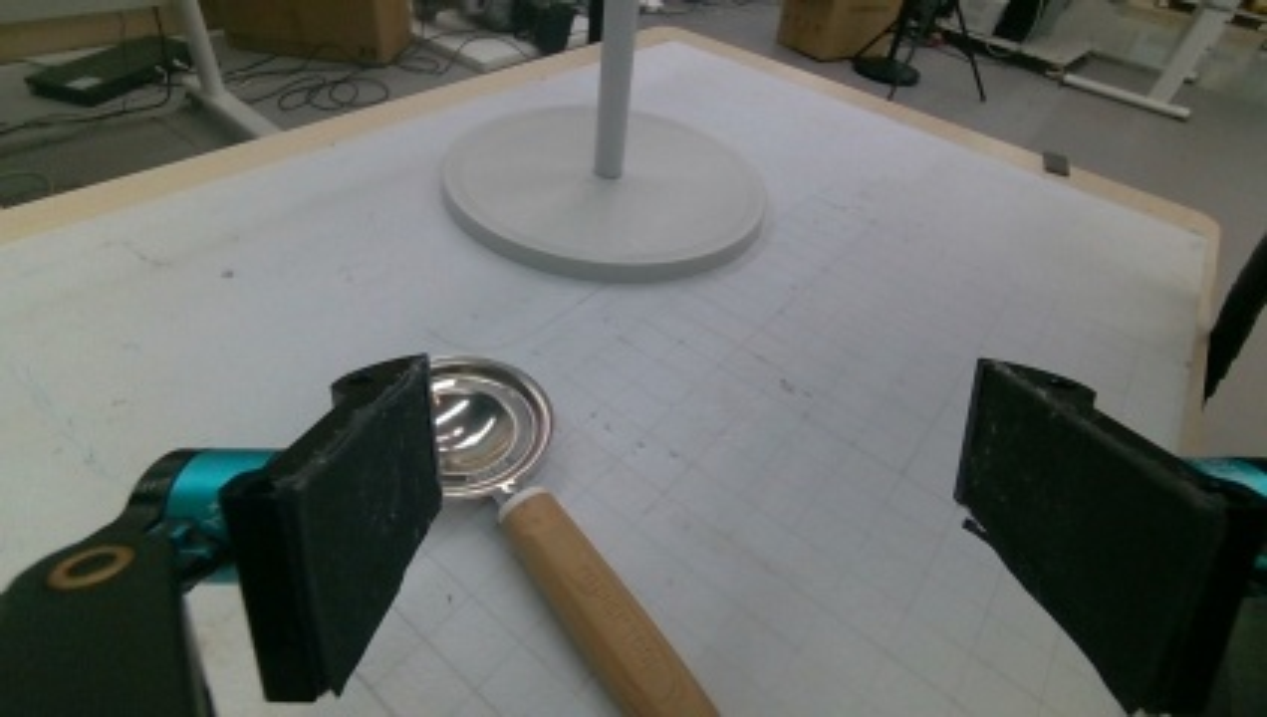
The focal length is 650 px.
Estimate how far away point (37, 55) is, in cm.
181.5
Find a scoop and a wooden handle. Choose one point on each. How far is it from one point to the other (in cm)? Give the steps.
Scoop: pixel (494, 416), depth ≈ 26.2 cm
Wooden handle: pixel (623, 643), depth ≈ 19.5 cm
Gap across the image ≈ 8.2 cm
Depth gap = 26.2 - 19.5 = 6.7 cm
Total distance = √(gap across the image² + depth gap²) = √(8.2² + 6.7²) = 10.6 cm
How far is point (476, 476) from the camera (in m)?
0.241
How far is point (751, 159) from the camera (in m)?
0.487
